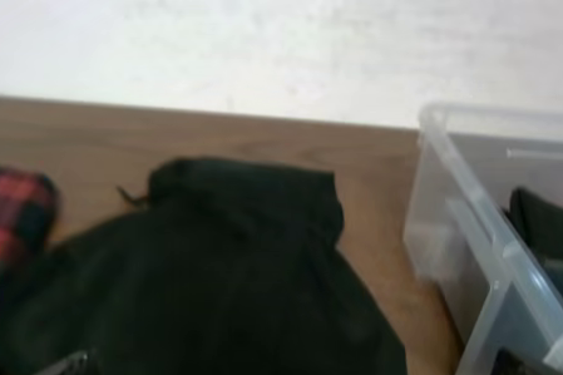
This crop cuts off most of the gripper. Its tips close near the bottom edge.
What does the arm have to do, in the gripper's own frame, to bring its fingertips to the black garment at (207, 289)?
left 0.061 m, down 0.103 m and forward 0.182 m
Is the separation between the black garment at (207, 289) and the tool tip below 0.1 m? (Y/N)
N
